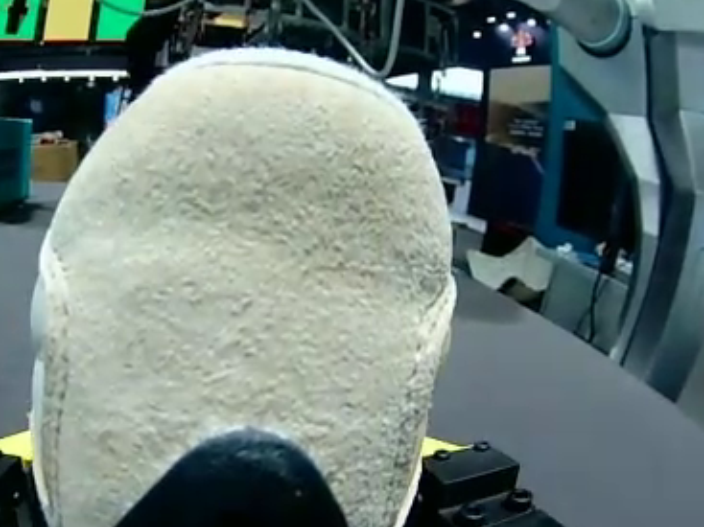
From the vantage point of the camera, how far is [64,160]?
2535 mm

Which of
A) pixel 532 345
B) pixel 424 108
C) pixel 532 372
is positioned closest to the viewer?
pixel 532 372

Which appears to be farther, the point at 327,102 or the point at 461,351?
the point at 461,351

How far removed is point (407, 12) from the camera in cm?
238.3

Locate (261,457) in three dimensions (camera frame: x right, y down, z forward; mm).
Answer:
(-9, 22, 43)

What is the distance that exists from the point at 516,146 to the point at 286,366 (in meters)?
3.95

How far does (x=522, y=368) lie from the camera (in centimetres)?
26.2

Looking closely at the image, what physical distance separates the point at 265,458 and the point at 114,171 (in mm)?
41

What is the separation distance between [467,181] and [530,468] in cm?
417.2

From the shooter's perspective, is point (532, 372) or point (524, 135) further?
point (524, 135)

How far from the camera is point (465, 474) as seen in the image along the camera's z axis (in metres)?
0.07

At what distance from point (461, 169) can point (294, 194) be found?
4.30 m

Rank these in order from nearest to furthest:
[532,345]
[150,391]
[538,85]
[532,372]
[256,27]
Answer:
1. [150,391]
2. [532,372]
3. [532,345]
4. [256,27]
5. [538,85]

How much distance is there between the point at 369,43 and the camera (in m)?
2.35

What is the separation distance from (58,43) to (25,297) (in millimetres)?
4943

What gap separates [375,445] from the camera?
5.1 centimetres

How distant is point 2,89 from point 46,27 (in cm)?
90.4

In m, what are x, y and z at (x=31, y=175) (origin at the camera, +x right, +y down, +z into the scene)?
(-2.229, -0.688, 2.192)

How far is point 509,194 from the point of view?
361.5 cm

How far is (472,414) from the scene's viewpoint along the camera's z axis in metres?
0.20

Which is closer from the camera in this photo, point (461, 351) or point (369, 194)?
point (369, 194)

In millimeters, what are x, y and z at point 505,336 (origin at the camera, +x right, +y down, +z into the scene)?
(130, 57, 317)

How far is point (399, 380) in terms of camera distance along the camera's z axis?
0.178ft
